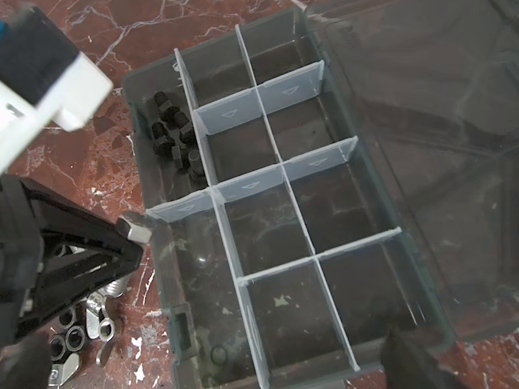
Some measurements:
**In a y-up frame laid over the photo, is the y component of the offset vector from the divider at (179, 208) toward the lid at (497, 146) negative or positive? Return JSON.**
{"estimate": "positive"}

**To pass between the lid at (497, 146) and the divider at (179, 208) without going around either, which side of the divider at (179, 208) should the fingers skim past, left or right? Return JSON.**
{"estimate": "right"}

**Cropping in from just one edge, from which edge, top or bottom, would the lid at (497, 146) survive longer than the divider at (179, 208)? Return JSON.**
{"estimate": "bottom"}

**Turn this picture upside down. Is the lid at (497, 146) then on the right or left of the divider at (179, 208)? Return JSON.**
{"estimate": "left"}

